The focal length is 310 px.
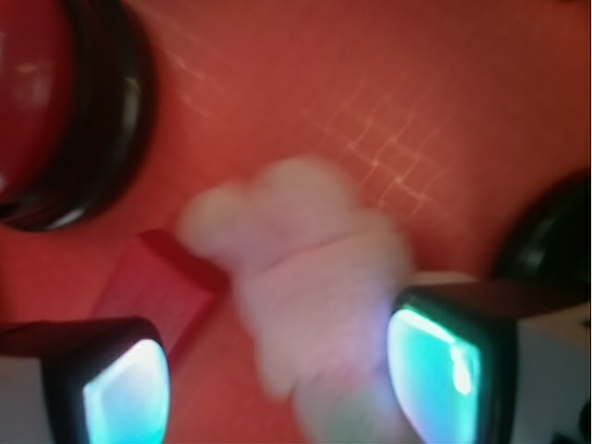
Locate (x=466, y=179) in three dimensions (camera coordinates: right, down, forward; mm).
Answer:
(57, -14, 91)

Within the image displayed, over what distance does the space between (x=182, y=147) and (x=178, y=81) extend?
0.020 metres

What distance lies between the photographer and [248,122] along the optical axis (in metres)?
0.093

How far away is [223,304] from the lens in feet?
0.319

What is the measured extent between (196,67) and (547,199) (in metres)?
0.116

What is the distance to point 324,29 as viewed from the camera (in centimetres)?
9.0

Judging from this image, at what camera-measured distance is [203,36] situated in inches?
3.60

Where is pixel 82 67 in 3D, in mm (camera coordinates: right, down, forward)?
(-50, -40, 72)

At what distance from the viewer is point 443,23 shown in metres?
0.087

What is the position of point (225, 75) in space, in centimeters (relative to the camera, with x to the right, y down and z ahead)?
(-1.7, -4.6, 9.2)

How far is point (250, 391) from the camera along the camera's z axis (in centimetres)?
10.0

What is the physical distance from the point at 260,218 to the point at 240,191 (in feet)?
0.035

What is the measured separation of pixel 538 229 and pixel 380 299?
0.051 metres

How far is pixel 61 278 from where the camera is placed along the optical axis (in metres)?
0.103

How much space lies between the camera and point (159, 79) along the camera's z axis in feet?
0.306

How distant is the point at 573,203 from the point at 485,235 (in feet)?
0.088

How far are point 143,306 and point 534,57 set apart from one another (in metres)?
0.141

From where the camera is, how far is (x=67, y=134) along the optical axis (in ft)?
0.245
